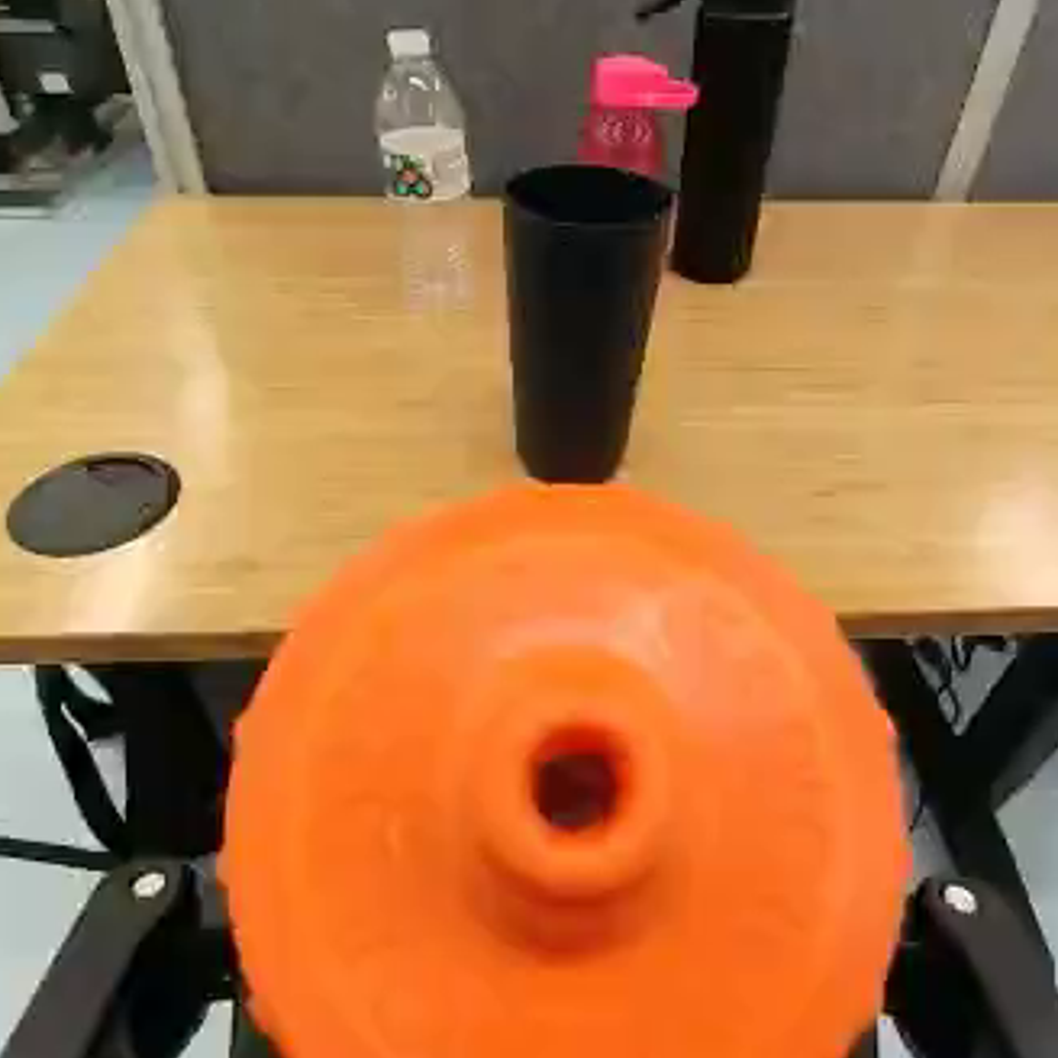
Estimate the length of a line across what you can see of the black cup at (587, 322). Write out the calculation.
Physical size ~ 7.5 cm
Edges: (511, 322), (649, 322)
Size in the image = 649 - 511 = 138 px
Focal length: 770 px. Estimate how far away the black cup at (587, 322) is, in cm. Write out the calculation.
Depth = focal length * physical size / size in the image = 770 * 7.5 / 138 = 41.8 cm
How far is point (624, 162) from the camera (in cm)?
62.1
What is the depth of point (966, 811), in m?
0.986
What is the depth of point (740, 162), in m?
0.634
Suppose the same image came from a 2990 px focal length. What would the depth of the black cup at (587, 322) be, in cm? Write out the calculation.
Depth = focal length * physical size / size in the image = 2990 * 7.5 / 138 = 162.5 cm
